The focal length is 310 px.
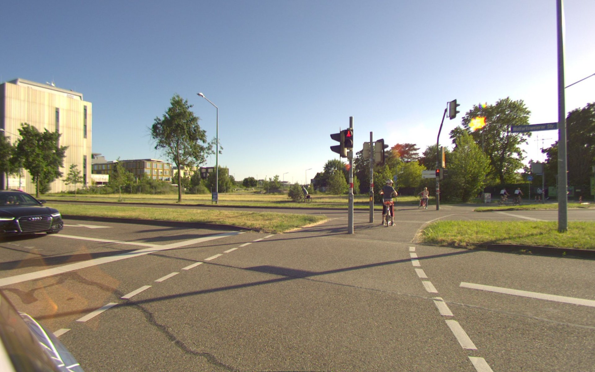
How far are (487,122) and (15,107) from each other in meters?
105

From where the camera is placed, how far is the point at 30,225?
9836 millimetres

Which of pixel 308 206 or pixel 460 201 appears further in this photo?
pixel 460 201

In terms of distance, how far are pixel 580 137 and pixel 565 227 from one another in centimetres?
5609

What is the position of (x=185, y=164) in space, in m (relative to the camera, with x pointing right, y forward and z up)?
(-11.59, 33.31, 2.14)

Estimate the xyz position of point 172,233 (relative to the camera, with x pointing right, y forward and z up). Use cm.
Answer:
(-390, 1003, -154)

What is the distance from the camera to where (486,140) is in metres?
62.6

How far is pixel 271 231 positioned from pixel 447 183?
85.5ft

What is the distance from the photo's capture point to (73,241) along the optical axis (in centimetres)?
878

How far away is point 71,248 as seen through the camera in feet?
25.6

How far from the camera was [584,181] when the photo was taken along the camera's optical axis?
153 feet

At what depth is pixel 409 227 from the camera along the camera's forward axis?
10732 mm

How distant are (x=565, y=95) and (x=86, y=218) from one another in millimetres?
18083

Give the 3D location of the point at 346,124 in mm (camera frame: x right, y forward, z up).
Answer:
(1601, 9181, 1739)

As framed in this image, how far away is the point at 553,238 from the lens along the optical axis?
7.14m

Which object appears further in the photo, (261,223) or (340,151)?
(261,223)

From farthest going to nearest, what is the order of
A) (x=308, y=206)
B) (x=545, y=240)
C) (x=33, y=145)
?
1. (x=33, y=145)
2. (x=308, y=206)
3. (x=545, y=240)

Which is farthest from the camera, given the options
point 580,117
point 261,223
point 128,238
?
point 580,117

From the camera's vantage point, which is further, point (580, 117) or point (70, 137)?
point (70, 137)

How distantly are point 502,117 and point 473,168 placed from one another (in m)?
38.1

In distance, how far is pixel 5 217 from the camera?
947 centimetres

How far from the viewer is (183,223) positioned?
11303 millimetres

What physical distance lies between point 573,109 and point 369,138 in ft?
194
